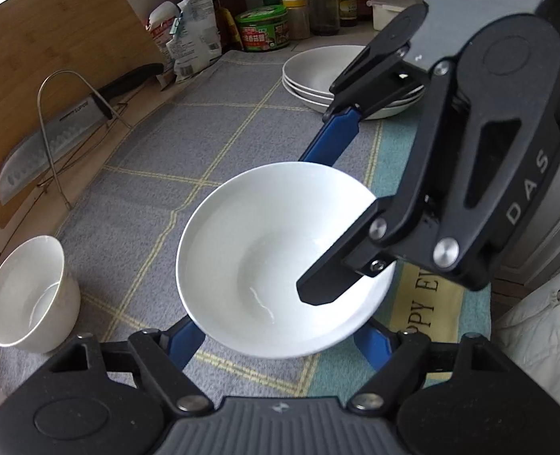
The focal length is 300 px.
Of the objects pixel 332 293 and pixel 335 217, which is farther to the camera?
pixel 335 217

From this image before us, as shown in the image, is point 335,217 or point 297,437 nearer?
point 297,437

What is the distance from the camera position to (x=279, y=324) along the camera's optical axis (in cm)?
14.4

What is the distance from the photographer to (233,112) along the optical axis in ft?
1.207

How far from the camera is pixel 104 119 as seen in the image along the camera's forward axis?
1.082 feet

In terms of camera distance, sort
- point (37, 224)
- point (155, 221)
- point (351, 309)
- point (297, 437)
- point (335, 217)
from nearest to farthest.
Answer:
point (297, 437), point (351, 309), point (335, 217), point (155, 221), point (37, 224)

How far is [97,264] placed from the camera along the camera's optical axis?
9.60 inches

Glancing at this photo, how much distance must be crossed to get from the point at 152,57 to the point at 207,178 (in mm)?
273

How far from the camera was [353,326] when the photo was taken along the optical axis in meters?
0.114

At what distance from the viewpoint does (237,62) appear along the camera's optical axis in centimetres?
47.5

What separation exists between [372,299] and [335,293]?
0.078ft

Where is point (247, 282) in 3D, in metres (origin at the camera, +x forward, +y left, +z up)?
(0.163, 0.018, -0.030)

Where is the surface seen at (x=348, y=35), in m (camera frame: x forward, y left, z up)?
(0.546, -0.149, 0.426)

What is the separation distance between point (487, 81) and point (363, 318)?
0.099 metres

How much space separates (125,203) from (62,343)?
156mm

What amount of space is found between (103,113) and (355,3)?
60.7 centimetres

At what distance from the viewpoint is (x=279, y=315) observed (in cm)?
15.0

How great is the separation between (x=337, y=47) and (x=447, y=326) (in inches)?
15.57

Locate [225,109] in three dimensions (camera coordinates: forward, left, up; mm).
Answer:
(377, 74, 160)

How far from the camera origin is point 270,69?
0.445m

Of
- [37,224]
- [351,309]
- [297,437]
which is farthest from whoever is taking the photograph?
[37,224]

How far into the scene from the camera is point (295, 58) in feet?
1.197

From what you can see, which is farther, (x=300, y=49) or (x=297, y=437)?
(x=300, y=49)
